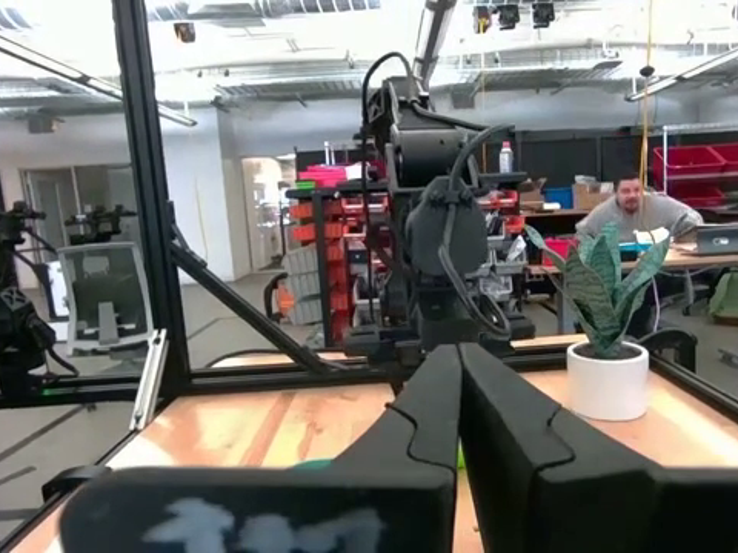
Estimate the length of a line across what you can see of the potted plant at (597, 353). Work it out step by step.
True span ≈ 21.6 cm
Edges: (597, 237), (597, 418)
Span in the image = 418 - 237 = 181 px
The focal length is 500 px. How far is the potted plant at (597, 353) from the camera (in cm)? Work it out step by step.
Distance = focal length * true span / span in the image = 500 * 21.6 / 181 = 59.7 cm
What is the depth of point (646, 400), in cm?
60.8
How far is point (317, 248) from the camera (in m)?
2.640
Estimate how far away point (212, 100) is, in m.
4.755
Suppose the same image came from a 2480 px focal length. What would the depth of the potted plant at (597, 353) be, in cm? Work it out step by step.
Distance = focal length * true span / span in the image = 2480 * 21.6 / 181 = 296.0 cm
